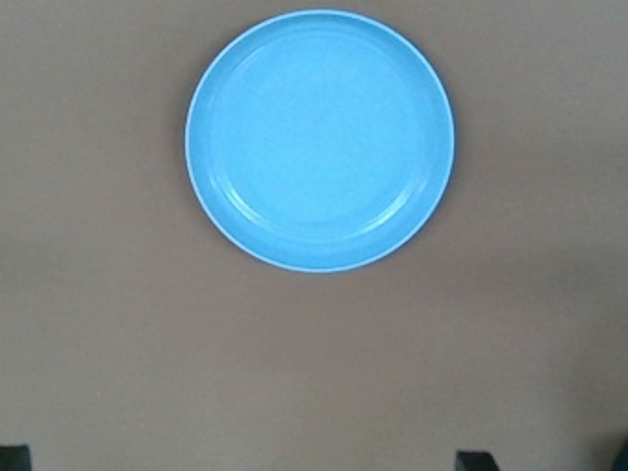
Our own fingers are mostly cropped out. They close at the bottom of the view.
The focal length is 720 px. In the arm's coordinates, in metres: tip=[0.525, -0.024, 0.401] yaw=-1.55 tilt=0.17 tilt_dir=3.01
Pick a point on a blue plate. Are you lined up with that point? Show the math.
Blue plate: pixel (319, 128)
Spot straight below the gripper: (290, 136)
Gap right in the picture ≈ 0.022 m
Gap up in the picture ≈ 0.006 m
Picture right, in the arm's axes = (cos(yaw), sin(yaw)) = (cos(-1.55), sin(-1.55)) = (0.021, -1.000)
Picture up, in the arm's axes = (-sin(yaw), cos(yaw)) = (1.000, 0.021)
Move = gap right × picture right + gap up × picture up = 0.022 × (0.021, -1.000) + 0.006 × (1.000, 0.021) = (0.006, -0.022) m
Goal = tip + move = (0.525, -0.024) + (0.006, -0.022) = (0.531, -0.046) m
Length of the move = √(0.006² + (-0.022)²) = 0.023 m
Lined up (within 0.02 m)? 0.023 ≥ 0.02, so no
